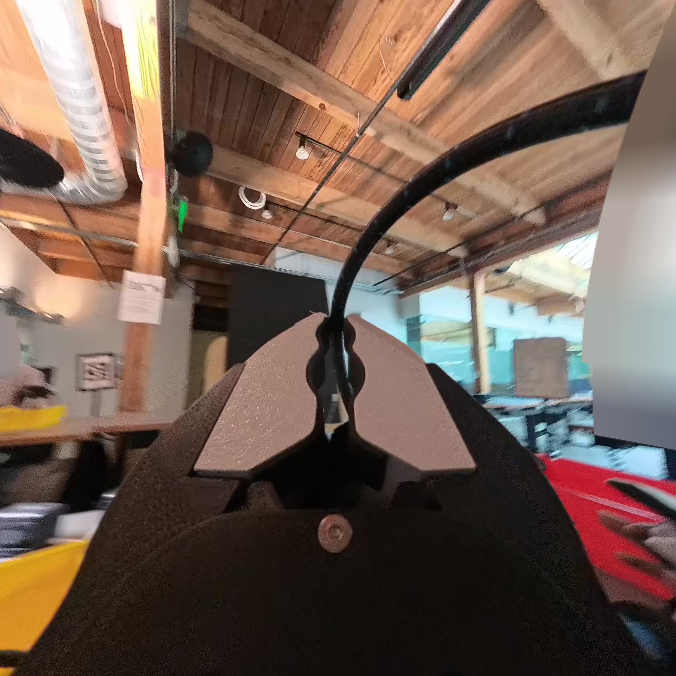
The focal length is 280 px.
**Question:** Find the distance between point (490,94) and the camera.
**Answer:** about 2.48 meters

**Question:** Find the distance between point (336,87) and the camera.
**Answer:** about 2.33 meters

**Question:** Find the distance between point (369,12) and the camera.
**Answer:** about 1.93 meters

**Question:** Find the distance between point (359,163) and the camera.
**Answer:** about 3.25 meters

